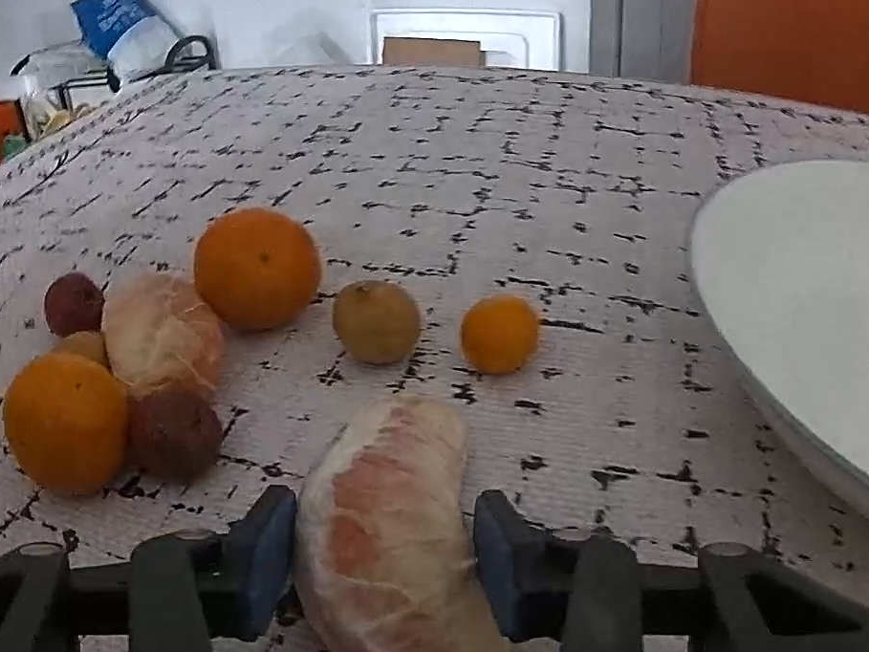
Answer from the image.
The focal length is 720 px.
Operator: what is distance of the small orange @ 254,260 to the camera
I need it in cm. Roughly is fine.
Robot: About 23 centimeters.
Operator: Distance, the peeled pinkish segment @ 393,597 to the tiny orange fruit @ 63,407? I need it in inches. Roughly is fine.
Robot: 4 inches or so.
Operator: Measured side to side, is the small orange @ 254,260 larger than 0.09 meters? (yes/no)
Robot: no
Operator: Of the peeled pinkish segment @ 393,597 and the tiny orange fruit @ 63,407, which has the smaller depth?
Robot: Should be the peeled pinkish segment.
